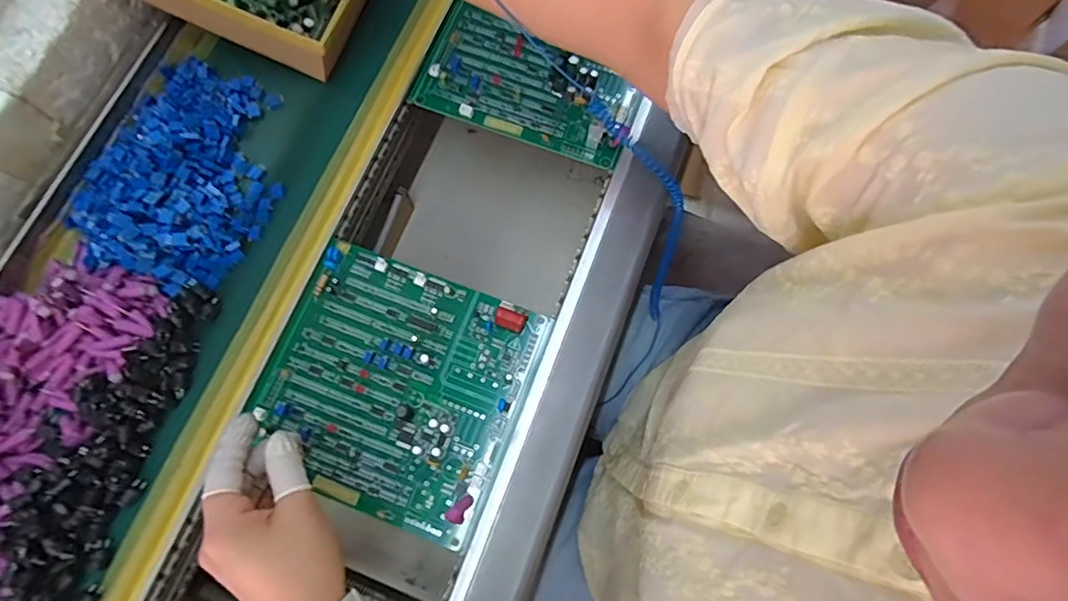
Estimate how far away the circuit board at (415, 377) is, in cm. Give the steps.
Opposite edges: (276, 345), (507, 443)
Physical span ≈ 18.5 cm
Apparent span = sqrt((507 - 276)^2 + (443 - 345)^2) = 251 px
Focal length ≈ 560 px
Distance from the camera = focal length * physical span / apparent span = 560 * 18.5 / 251 = 41.3 cm
